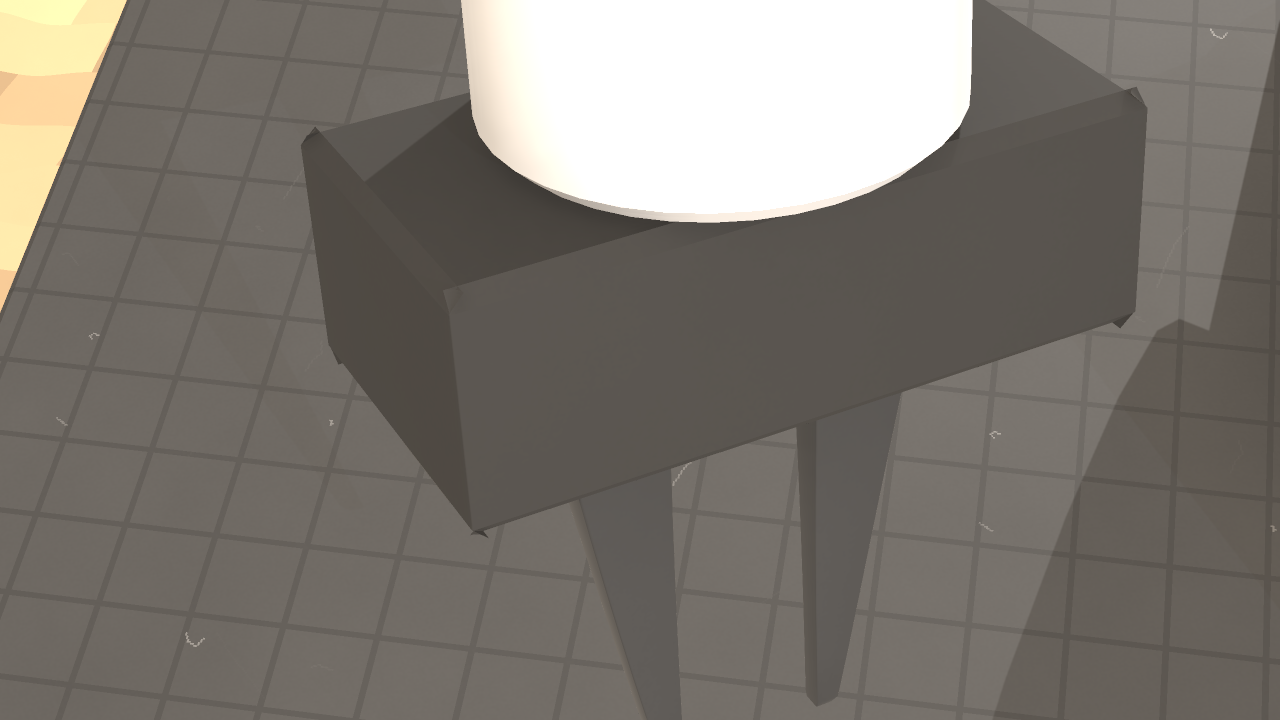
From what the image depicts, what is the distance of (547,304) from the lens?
31.9 centimetres

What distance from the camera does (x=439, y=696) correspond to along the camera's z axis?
1.683ft

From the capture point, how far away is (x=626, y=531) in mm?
374

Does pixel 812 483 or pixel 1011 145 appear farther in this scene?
pixel 812 483

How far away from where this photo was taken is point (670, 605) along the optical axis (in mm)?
386

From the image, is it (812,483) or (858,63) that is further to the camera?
(812,483)

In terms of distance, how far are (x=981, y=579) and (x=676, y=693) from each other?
145mm

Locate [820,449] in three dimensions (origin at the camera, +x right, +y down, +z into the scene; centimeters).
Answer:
(2.7, 1.3, 38.3)

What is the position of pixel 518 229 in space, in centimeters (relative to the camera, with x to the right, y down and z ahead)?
(-1.5, -1.6, 32.5)

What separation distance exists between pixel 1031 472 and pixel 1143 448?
0.081 ft

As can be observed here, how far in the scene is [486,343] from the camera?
1.042 ft

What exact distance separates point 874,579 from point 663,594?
14.9cm

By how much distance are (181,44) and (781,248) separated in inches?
13.00

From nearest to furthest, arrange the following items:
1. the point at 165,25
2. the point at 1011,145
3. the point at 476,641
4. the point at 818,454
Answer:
the point at 1011,145, the point at 818,454, the point at 476,641, the point at 165,25

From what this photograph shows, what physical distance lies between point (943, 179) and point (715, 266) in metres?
0.03

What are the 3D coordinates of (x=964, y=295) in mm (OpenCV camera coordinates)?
(44, -9, 350)

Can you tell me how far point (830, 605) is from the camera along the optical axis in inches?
15.80

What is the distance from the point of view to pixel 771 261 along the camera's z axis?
13.07 inches

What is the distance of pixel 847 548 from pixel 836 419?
0.03 meters

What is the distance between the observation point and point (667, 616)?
386mm

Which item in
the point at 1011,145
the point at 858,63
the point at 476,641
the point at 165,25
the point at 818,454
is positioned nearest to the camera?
the point at 858,63

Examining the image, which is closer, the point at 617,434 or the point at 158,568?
the point at 617,434

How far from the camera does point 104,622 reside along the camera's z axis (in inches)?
20.73
